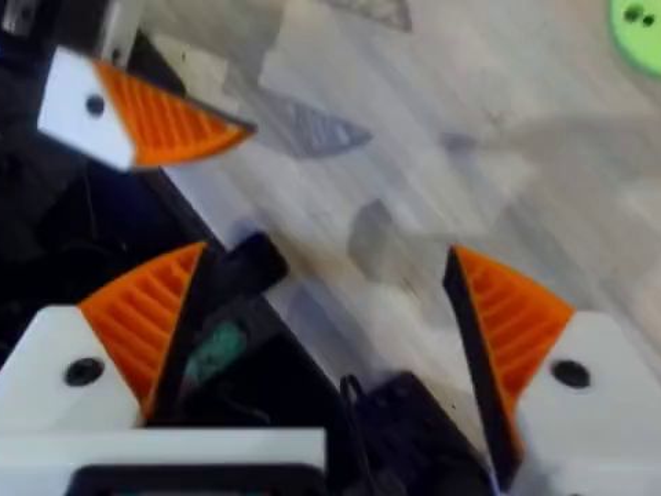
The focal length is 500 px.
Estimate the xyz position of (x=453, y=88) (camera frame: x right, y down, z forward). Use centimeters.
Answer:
(8.6, -11.1, 35.2)

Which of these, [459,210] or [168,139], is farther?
[459,210]

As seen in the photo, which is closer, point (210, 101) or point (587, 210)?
point (587, 210)

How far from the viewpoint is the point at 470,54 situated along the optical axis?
1.128 ft

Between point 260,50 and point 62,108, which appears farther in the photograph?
point 260,50

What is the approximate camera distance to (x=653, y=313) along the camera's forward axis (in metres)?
0.343

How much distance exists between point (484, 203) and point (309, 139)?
141mm

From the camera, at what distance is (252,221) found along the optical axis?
1.399 feet

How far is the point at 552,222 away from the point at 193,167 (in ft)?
0.948

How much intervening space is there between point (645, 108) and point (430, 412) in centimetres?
25.8

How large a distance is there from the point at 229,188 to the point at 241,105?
0.069 m

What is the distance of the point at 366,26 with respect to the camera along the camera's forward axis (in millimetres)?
361

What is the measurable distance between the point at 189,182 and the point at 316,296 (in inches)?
5.88

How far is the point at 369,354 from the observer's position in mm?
419

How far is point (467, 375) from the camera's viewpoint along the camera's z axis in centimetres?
39.5

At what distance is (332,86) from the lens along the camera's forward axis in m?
0.379

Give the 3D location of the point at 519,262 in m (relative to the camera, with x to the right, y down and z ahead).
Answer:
(0.135, 0.010, 0.364)

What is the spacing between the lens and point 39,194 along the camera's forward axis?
1257 mm

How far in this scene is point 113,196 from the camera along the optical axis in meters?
1.182

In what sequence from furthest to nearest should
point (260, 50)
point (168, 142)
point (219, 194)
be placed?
point (219, 194) → point (260, 50) → point (168, 142)

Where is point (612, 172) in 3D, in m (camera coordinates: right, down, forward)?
(0.184, -0.049, 0.333)

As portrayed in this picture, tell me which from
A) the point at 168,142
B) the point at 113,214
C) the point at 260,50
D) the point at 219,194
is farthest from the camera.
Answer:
the point at 113,214

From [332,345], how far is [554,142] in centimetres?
23.0
